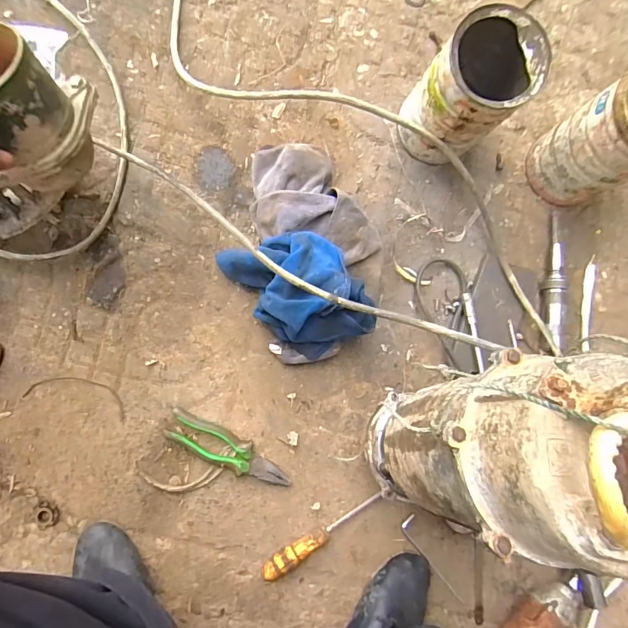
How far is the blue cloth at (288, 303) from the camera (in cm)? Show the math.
Edges: (264, 239), (337, 346)
Real size parallel to the image plane ≈ 18.2 cm
Size in pixels = √((337 − 264)² + (346 − 239)²) = 130 px
Focal length ≈ 420 px
Distance from the camera = focal length × real size ÷ size in pixels = 420 × 18.2 ÷ 130 = 58.8 cm
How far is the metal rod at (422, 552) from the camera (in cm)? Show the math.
Edges: (410, 513), (462, 605)
Real size parallel to the image plane ≈ 15.7 cm
Size in pixels = √((462 − 410)² + (605 − 513)²) = 106 px
Distance from the camera = focal length × real size ÷ size in pixels = 420 × 15.7 ÷ 106 = 62.2 cm
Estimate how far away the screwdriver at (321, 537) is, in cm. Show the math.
Edges: (262, 577), (380, 491)
Real size parallel to the image plane ≈ 21.3 cm
Size in pixels = √((380 − 262)² + (577 − 491)²) = 146 px
Distance from the camera = focal length × real size ÷ size in pixels = 420 × 21.3 ÷ 146 = 61.3 cm
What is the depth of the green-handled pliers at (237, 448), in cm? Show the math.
Edges: (167, 427), (289, 483)
Real size parallel to the image plane ≈ 19.7 cm
Size in pixels = √((289 − 167)² + (483 − 427)²) = 134 px
Distance from the camera = focal length × real size ÷ size in pixels = 420 × 19.7 ÷ 134 = 61.7 cm
